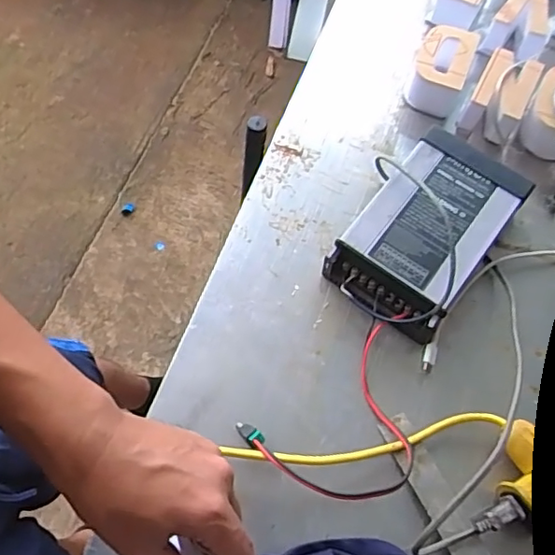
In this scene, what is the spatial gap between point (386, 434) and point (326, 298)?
0.428 feet

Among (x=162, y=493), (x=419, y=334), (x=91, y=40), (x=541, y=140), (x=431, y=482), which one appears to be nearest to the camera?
(x=162, y=493)

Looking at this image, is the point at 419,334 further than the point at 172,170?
No

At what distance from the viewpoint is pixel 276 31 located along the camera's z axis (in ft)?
5.870

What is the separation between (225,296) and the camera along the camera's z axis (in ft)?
1.701

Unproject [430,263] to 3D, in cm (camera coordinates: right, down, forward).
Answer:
(13.2, -1.2, 49.1)

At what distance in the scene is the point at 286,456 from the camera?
0.435m

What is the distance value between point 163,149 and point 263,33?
53.9 centimetres

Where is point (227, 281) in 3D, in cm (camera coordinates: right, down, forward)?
(-4.6, 0.4, 52.4)

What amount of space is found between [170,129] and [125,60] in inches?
10.82

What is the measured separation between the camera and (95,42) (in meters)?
1.746

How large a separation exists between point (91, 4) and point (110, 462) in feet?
6.260

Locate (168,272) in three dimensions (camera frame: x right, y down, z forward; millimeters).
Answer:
(-265, -13, 1379)

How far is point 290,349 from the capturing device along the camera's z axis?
1.666ft

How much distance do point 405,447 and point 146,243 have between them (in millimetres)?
1090

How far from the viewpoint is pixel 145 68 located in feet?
5.450

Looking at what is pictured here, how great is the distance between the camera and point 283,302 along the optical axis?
522 mm

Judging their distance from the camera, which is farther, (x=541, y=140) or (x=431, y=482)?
(x=541, y=140)

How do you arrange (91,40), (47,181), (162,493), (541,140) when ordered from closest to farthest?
(162,493)
(541,140)
(47,181)
(91,40)

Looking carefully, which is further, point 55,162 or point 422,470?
point 55,162

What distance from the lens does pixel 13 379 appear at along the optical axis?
302 mm

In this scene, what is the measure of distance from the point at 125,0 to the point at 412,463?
1.875 metres

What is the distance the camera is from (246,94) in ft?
5.491
